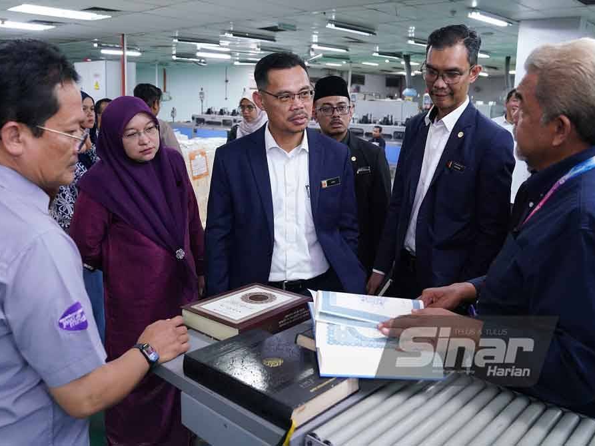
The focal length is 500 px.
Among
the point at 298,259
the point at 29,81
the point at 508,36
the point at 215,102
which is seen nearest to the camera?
the point at 29,81

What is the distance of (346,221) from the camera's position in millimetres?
1973

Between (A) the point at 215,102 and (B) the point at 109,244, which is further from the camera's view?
(A) the point at 215,102

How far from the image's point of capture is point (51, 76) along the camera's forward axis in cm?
99

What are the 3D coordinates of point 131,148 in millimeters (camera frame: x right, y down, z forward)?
(-716, -323, 2134)

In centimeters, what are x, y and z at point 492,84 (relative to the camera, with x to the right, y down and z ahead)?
(895, -640, 2317)

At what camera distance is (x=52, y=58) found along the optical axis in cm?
100

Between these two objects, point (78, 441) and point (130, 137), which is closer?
point (78, 441)

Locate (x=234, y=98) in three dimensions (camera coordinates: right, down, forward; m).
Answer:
(-2.60, -5.18, 20.63)

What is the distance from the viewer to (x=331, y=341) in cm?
98

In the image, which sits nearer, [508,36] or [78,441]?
[78,441]

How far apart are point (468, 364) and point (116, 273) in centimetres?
155

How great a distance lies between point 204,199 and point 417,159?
232cm

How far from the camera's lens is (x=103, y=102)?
5.47 metres

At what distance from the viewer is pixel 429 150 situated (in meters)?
2.07

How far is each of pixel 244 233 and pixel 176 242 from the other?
44 cm

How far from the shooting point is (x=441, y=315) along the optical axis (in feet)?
3.51

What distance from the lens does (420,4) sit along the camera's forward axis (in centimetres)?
763

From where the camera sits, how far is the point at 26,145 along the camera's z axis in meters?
0.98

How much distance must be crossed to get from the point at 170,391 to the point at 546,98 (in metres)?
1.79

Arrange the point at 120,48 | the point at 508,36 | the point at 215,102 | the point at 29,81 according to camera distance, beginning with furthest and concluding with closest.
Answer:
1. the point at 215,102
2. the point at 120,48
3. the point at 508,36
4. the point at 29,81

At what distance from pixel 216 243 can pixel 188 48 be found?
548 inches

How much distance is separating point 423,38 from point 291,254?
11001mm
